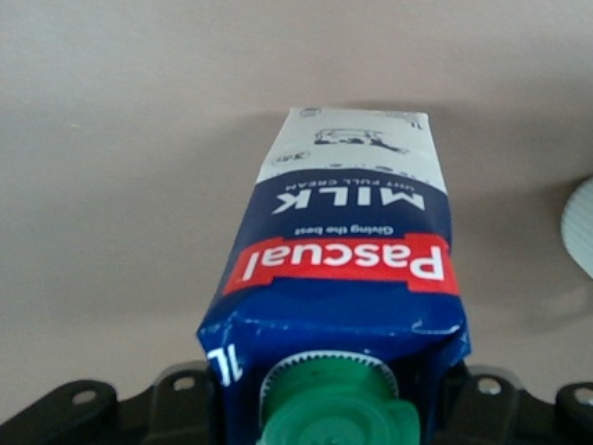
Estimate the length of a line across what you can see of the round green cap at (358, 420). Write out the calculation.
True span: about 3.4 cm
Edge pixels: (262, 420), (419, 420)
Span in pixels = 419 - 262 = 157 px
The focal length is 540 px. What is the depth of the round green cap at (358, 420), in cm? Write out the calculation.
Distance = focal length * true span / span in pixels = 540 * 3.4 / 157 = 11.7 cm
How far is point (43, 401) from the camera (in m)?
0.106
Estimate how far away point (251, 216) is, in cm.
16.7
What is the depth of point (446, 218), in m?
0.175
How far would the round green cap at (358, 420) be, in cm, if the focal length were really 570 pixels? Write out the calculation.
Distance = focal length * true span / span in pixels = 570 * 3.4 / 157 = 12.3 cm
